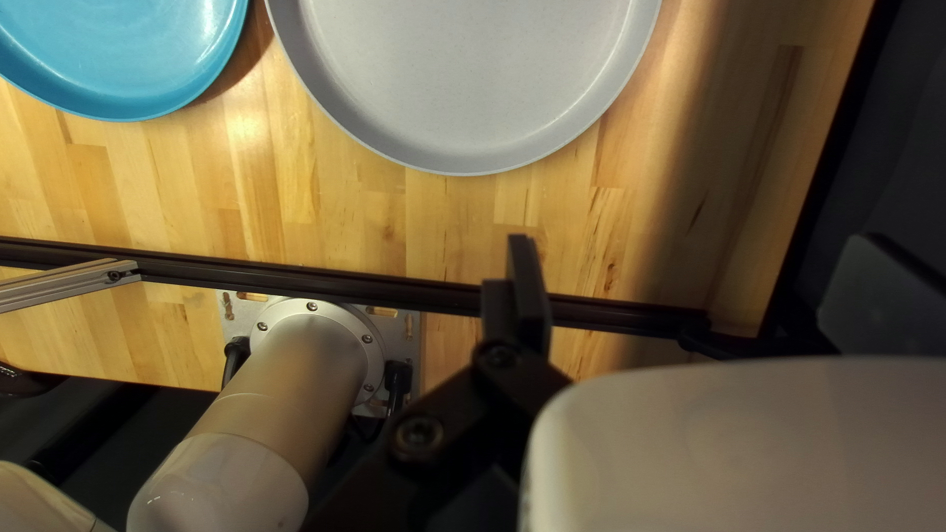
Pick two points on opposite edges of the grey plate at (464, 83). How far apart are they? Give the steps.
Physical size: about 21.3 cm
Edges: (307, 87), (622, 87)
Apparent size = 622 - 307 = 315 px
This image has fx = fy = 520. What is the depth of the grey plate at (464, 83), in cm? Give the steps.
Distance from the camera = focal length * physical size / apparent size = 520 * 21.3 / 315 = 35.2 cm
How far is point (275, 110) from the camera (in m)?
0.395
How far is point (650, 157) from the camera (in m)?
0.379
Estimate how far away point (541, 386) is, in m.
0.095
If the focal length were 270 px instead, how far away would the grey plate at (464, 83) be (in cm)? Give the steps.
Distance from the camera = focal length * physical size / apparent size = 270 * 21.3 / 315 = 18.3 cm
